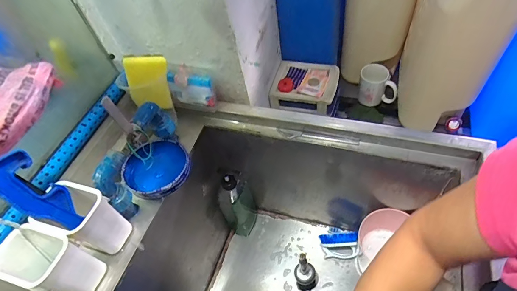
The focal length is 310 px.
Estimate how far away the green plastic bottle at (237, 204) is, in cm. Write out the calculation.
Edge pixels: (223, 176), (251, 231)
Actual span parallel to the image plane ~ 16.9 cm
Span in pixels = sqrt((251 - 223)**2 + (231 - 176)**2) = 62 px
Depth = focal length * actual span / span in pixels = 310 * 16.9 / 62 = 84.5 cm
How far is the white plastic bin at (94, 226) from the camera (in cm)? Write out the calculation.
Edge pixels: (30, 216), (118, 252)
Actual span parallel to the image plane ~ 14.8 cm
Span in pixels = sqrt((118 - 30)**2 + (252 - 216)**2) = 95 px
Depth = focal length * actual span / span in pixels = 310 * 14.8 / 95 = 48.3 cm
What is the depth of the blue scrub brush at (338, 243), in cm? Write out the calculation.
Edge pixels: (320, 244), (357, 244)
Actual span parallel to the image plane ~ 10.5 cm
Span in pixels = 357 - 320 = 37 px
Depth = focal length * actual span / span in pixels = 310 * 10.5 / 37 = 88.0 cm
